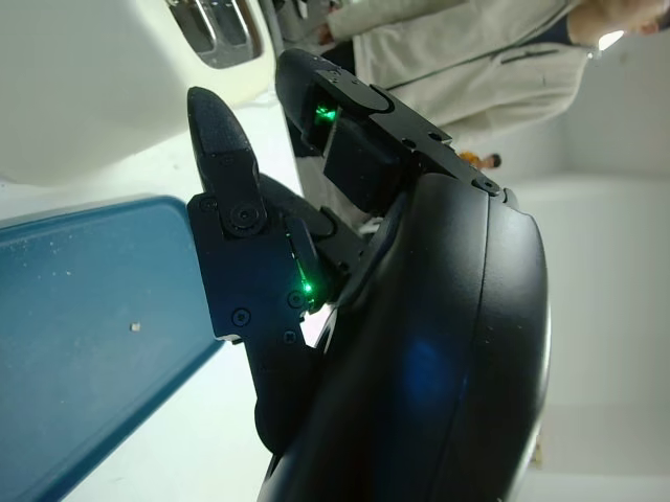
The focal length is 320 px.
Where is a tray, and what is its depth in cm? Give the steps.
Position in the image: (84, 314)
Edges: (110, 205), (110, 453)
Apparent span = 453 − 205 = 248 px
Real span ≈ 19.0 cm
Depth = focal length × real span ÷ apparent span = 320 × 19.0 ÷ 248 = 24.5 cm
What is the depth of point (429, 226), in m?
0.065
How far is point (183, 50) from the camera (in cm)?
14.1
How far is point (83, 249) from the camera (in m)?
0.234
